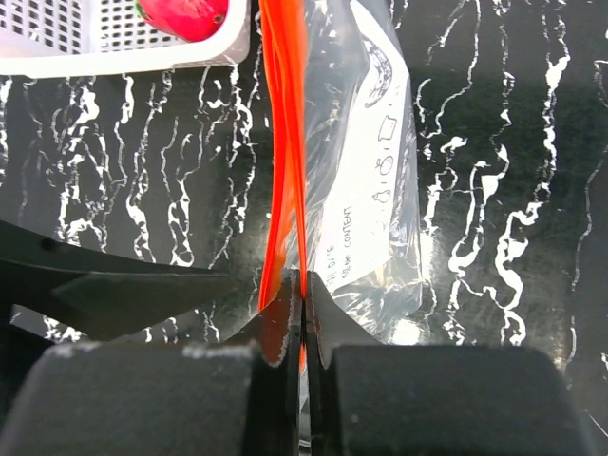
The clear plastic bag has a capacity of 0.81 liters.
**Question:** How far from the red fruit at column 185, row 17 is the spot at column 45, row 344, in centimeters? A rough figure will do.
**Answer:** approx 27 centimetres

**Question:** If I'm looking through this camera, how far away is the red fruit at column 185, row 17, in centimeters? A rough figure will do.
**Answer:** That's 31 centimetres.

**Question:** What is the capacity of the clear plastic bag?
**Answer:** 0.81 liters

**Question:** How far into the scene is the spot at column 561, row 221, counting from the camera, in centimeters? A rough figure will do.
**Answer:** The camera is 32 centimetres from the spot at column 561, row 221.

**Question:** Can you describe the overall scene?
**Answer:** A dark gripper reaches over a black surface with white veining, where a clear plastic bag with a white printed panel lies. A bright orange strip runs along the bag toward the gripper. At the top left is part of a white perforated basket with a red object inside.

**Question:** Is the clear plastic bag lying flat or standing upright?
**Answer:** The clear plastic bag is lying flat on the surface.

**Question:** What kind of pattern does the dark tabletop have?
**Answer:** White, marble-like veins

